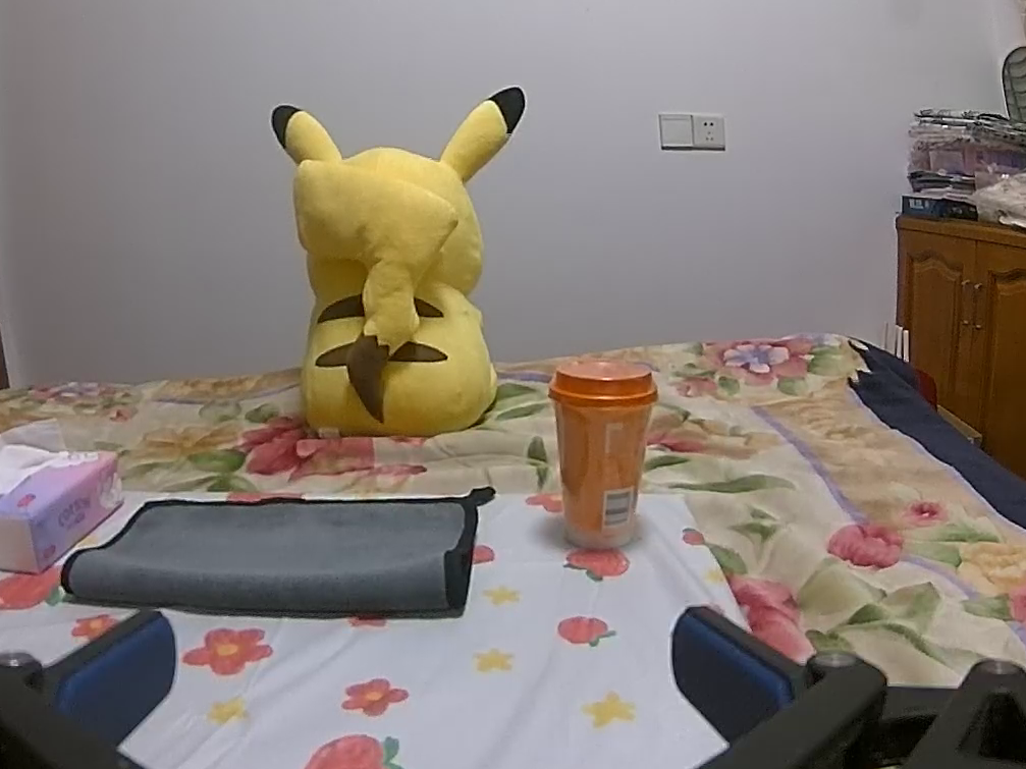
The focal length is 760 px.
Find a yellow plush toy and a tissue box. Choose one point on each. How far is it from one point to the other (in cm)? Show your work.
Yellow plush toy: at (398, 361), depth ≈ 86.9 cm
Tissue box: at (24, 531), depth ≈ 54.2 cm
Difference in the image plane ≈ 33.3 cm
Depth difference = 86.9 - 54.2 = 32.7 cm
Total distance = sqrt(difference in the image plane^2 + depth difference^2) = sqrt(33.3^2 + 32.7^2) = 46.7 cm
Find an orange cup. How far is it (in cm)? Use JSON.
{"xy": [602, 401], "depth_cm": 52.5}
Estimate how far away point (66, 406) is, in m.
1.071
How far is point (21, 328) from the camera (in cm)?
199.3
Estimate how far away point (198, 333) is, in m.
1.959
